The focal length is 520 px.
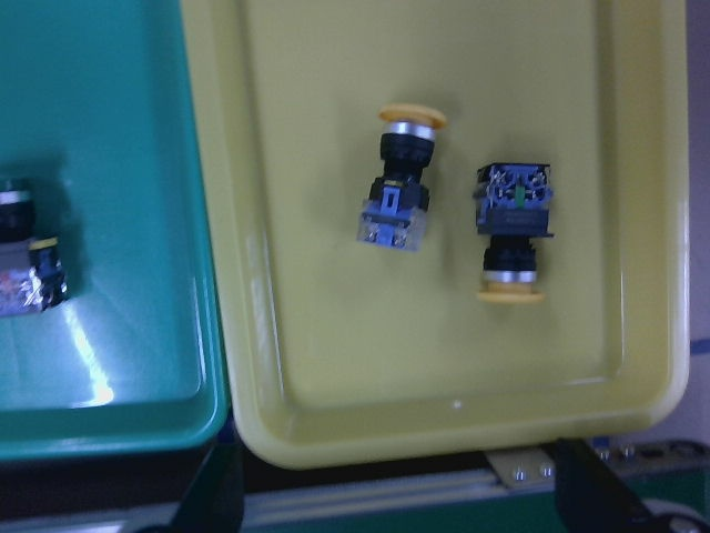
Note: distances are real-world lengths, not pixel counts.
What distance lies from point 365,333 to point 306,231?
0.07 metres

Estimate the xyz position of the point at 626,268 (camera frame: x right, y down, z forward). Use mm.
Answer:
(163, 1, 312)

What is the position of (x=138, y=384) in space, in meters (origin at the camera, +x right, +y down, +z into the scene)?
(-0.131, 0.070, 0.307)

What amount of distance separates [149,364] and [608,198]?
292 mm

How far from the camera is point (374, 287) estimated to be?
1.015ft

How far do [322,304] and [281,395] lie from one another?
0.195ft

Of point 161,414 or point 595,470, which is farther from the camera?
point 161,414

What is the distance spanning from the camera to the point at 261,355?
11.40 inches

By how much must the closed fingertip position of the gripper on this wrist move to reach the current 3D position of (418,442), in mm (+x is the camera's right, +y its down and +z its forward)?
(23, 42, 134)

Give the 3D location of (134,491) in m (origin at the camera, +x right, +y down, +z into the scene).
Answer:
(-0.137, 0.139, 0.317)

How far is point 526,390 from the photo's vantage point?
322mm

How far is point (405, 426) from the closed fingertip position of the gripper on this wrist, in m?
0.14

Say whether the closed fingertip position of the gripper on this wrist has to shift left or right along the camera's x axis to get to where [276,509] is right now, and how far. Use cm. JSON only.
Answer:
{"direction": "left", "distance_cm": 5.3}

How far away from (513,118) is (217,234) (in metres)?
0.18

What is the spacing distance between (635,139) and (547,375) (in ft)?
0.49

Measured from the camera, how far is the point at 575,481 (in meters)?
0.13

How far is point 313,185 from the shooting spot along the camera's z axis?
300 mm

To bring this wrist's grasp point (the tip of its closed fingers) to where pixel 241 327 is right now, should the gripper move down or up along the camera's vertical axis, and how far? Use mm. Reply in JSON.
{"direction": "up", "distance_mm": 25}

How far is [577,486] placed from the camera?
5.10 inches

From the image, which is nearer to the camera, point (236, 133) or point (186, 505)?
point (186, 505)

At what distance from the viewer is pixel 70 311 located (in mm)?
300

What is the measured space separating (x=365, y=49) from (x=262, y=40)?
58 mm

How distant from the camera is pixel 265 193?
11.72 inches

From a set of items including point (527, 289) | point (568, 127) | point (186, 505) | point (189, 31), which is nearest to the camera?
point (186, 505)

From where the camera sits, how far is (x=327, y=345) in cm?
31.2

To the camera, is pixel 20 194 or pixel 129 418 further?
pixel 129 418

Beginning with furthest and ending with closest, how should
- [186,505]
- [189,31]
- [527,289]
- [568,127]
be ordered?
[568,127], [527,289], [189,31], [186,505]
